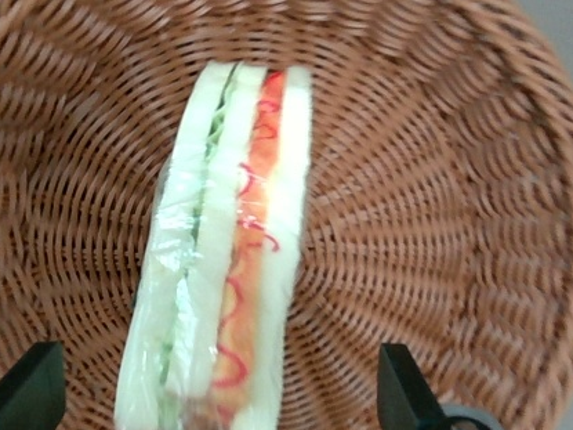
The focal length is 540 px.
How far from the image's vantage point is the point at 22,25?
201 millimetres

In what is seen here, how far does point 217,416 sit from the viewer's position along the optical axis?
152 millimetres

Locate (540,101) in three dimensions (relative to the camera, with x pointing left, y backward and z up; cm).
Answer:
(-10.0, -21.3, 4.5)

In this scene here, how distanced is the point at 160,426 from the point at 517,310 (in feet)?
0.57

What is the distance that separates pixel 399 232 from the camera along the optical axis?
0.875ft

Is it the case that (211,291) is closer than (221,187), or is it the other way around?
(211,291)

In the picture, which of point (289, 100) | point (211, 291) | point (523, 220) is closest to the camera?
point (211, 291)

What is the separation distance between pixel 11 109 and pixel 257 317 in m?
0.15

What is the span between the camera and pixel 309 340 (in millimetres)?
275

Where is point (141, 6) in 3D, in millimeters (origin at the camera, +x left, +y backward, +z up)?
(62, -223, 90)

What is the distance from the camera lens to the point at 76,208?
9.97 inches

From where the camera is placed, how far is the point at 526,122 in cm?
22.3

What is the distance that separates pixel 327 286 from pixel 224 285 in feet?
0.36

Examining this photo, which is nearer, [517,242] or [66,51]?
[66,51]

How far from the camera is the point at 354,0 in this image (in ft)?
0.74

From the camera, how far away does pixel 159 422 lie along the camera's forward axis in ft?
0.50

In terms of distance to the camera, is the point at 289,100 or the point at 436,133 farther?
the point at 436,133

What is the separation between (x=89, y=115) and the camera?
9.70 inches

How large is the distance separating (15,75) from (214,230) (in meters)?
0.12

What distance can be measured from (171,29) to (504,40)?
5.58 inches

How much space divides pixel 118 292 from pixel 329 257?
0.346 feet

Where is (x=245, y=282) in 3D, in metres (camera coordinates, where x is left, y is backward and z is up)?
(0.013, -0.169, -0.021)

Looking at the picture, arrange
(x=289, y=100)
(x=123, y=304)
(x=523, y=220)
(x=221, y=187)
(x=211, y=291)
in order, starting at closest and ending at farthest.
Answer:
(x=211, y=291), (x=221, y=187), (x=289, y=100), (x=523, y=220), (x=123, y=304)
